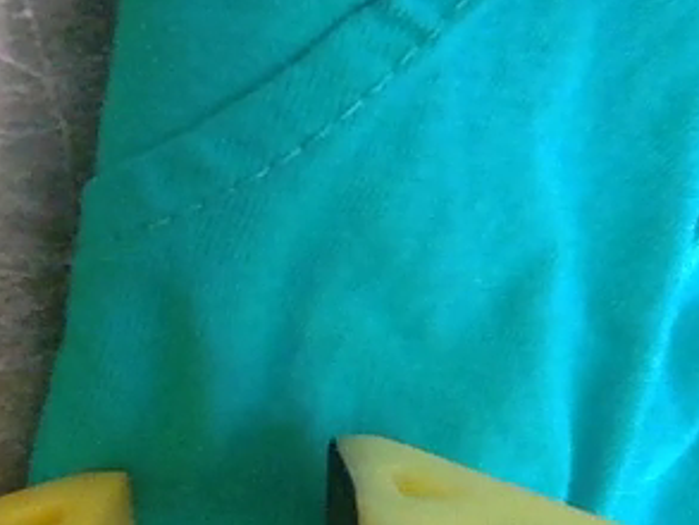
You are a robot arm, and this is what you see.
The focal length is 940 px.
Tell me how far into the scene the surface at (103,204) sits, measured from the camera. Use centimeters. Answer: 8.2
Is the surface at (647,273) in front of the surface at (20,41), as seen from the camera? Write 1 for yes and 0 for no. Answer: 0
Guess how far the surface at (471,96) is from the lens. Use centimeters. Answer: 9.6
